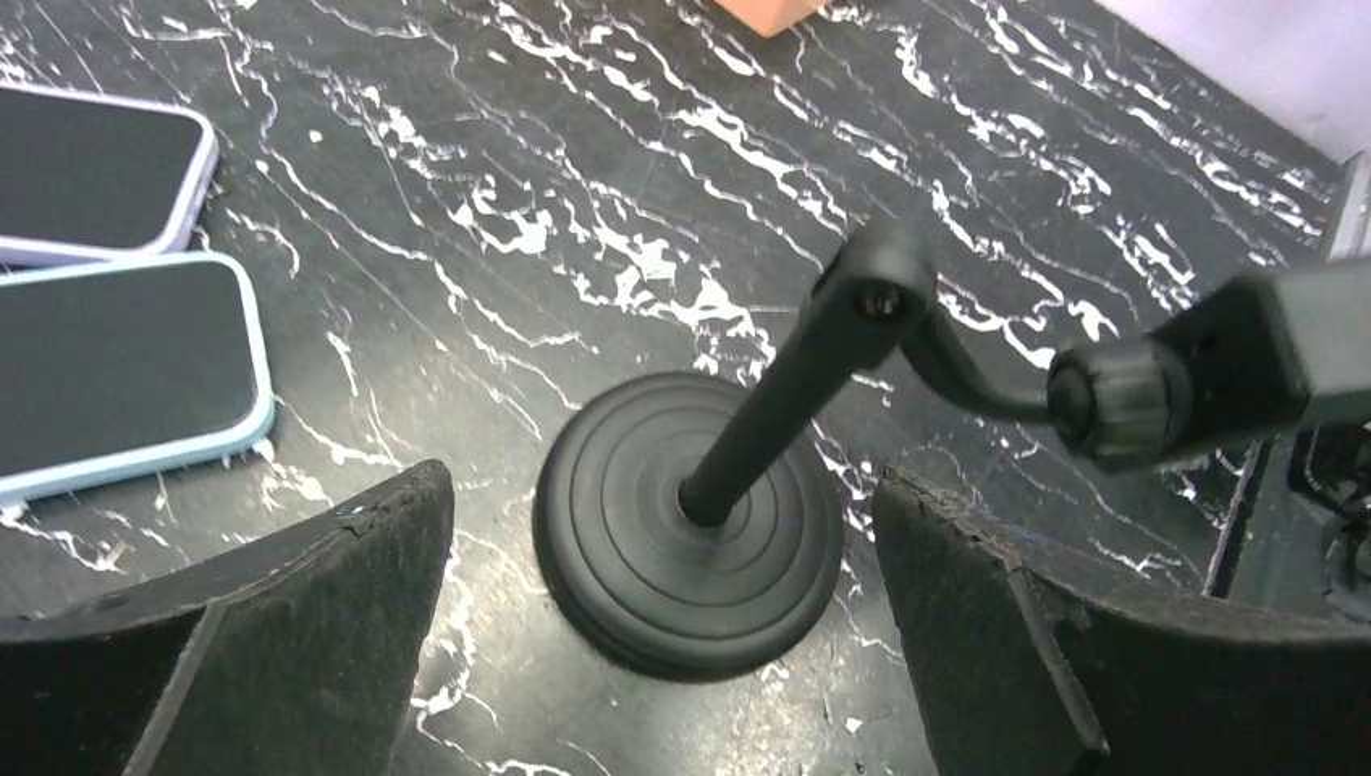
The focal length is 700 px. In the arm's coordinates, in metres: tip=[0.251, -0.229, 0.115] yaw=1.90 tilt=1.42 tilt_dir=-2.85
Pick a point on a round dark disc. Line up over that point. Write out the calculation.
Round dark disc: pixel (692, 598)
Where the gripper would land: (594, 590)
Offset right in the picture ≈ 0.032 m
Offset up in the picture ≈ -0.002 m
Picture right, in the arm's axes = (cos(yaw), sin(yaw)) = (cos(1.90), sin(1.90)) = (-0.323, 0.946)
Picture up, in the arm's axes = (-sin(yaw), cos(yaw)) = (-0.946, -0.323)
Move = offset right × picture right + offset up × picture up = 0.032 × (-0.323, 0.946) + (-0.002) × (-0.946, -0.323) = (-0.008, 0.031) m
Target = tip + move = (0.251, -0.229) + (-0.008, 0.031) = (0.243, -0.198) m
Length of the move = √((-0.008)² + 0.031²) = 0.032 m
Lined up already (within 0.02 m)? 0.032 ≥ 0.02, so no
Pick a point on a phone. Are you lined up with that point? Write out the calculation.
Phone: pixel (134, 379)
Where the gripper would land: (594, 590)
Offset right in the picture ≈ -0.151 m
Offset up in the picture ≈ 0.055 m
Picture right, in the arm's axes = (cos(yaw), sin(yaw)) = (cos(1.90), sin(1.90)) = (-0.323, 0.946)
Picture up, in the arm's axes = (-sin(yaw), cos(yaw)) = (-0.946, -0.323)
Move = offset right × picture right + offset up × picture up = -0.151 × (-0.323, 0.946) + 0.055 × (-0.946, -0.323) = (-0.003, -0.161) m
Target = tip + move = (0.251, -0.229) + (-0.003, -0.161) = (0.248, -0.390) m
Length of the move = √((-0.003)² + (-0.161)²) = 0.161 m
Lined up (within 0.02 m)? 0.161 ≥ 0.02, so no
